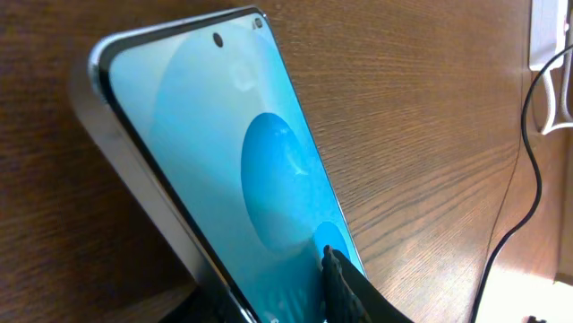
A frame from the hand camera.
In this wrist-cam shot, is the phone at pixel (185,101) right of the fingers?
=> Nope.
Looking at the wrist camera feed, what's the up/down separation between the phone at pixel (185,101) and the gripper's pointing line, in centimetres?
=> Jog 5.7cm up.
